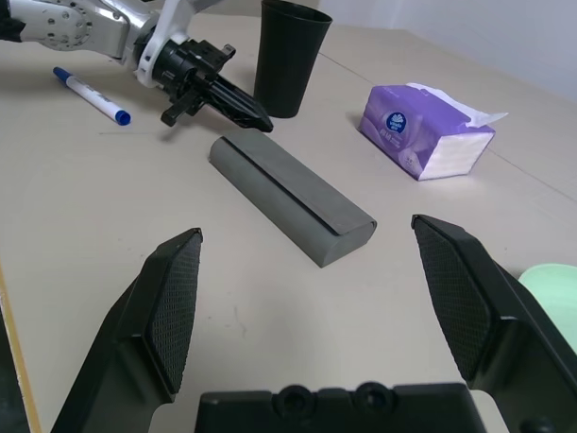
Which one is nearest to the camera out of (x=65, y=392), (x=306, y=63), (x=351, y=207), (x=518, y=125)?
(x=65, y=392)

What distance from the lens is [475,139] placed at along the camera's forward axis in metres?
0.419

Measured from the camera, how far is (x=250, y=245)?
0.284 m

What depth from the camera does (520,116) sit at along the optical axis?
712 mm

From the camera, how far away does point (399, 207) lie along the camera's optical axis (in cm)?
37.5

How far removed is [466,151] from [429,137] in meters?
0.062

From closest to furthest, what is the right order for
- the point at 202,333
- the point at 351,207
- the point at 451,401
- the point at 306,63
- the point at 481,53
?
1. the point at 451,401
2. the point at 202,333
3. the point at 351,207
4. the point at 306,63
5. the point at 481,53

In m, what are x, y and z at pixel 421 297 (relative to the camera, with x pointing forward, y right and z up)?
(0.284, 0.101, -0.061)

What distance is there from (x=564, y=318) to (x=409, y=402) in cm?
30.6

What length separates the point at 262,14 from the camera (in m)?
0.412

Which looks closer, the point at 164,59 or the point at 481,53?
the point at 164,59

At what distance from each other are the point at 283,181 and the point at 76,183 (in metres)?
0.166

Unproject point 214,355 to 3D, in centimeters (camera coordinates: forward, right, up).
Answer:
(20.8, -4.2, -7.8)

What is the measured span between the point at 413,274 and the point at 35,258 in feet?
0.891

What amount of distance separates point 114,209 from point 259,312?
13.8 cm

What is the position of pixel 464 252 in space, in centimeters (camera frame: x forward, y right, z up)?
(9.8, 4.6, -1.0)

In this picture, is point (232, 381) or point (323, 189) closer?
point (232, 381)

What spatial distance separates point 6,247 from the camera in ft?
0.750

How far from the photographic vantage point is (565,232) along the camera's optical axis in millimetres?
412

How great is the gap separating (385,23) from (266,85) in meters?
1.182

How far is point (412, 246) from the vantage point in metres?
0.330

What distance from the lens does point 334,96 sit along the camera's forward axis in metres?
0.573
